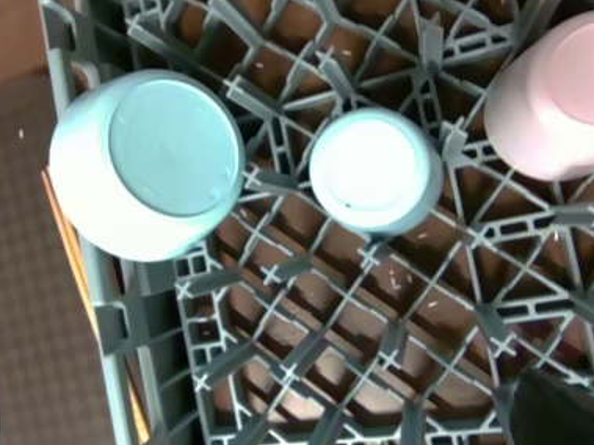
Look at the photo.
Tell me how far it is between the point at (370, 199) and the point at (491, 392). Answer in cm.
roughly 15.8 centimeters
How far is the point at (240, 394) from where the picture was taken? Answer in cm.
Maybe 36.8 centimeters.
What's the depth of the point at (370, 199) in this frame? Answer in cm.
Roughly 24.4 centimeters.
Please estimate how far the point at (154, 276) lies from the point at (483, 408). Answer in cm.
Close to 23.1 centimeters.
What's the distance to the point at (154, 276) from the camera position? Answer in cm.
About 34.2 centimeters.
